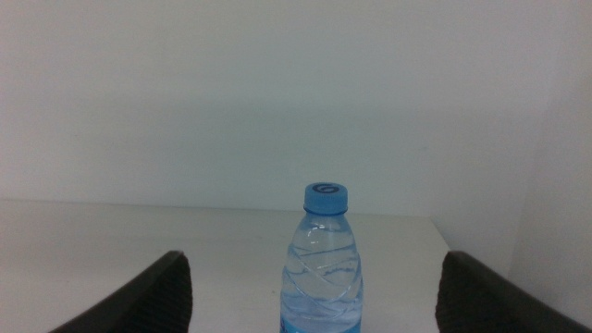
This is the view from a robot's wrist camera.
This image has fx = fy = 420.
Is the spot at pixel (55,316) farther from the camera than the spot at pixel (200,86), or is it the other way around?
the spot at pixel (200,86)
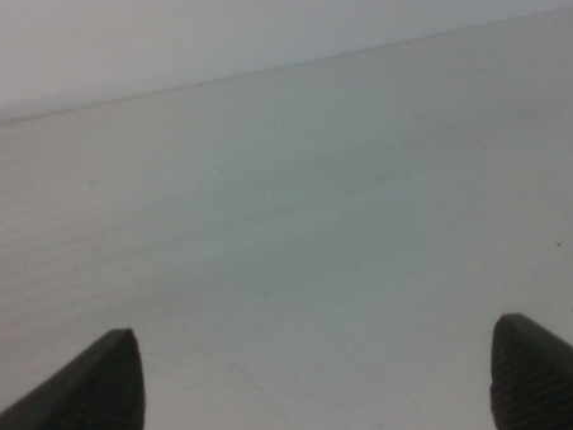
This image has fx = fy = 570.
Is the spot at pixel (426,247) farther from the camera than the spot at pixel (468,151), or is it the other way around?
the spot at pixel (468,151)
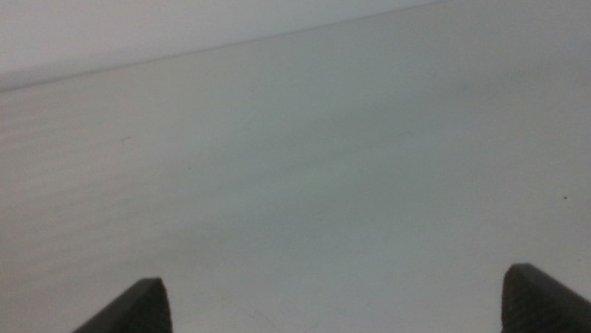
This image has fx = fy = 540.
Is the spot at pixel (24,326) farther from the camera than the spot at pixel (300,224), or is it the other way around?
the spot at pixel (300,224)
